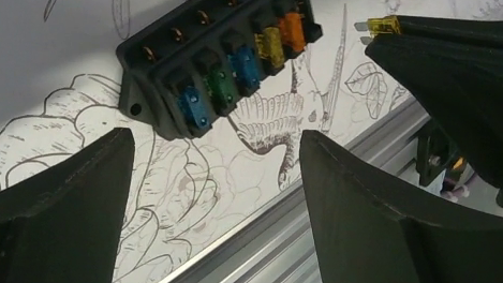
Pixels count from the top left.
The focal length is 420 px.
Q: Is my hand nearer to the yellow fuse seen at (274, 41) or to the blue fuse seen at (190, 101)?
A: The blue fuse.
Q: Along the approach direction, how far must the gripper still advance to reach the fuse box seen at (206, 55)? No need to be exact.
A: Approximately 4 cm.
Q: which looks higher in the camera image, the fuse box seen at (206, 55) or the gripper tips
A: The fuse box seen at (206, 55).
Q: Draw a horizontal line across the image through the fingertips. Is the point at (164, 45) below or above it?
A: Above.
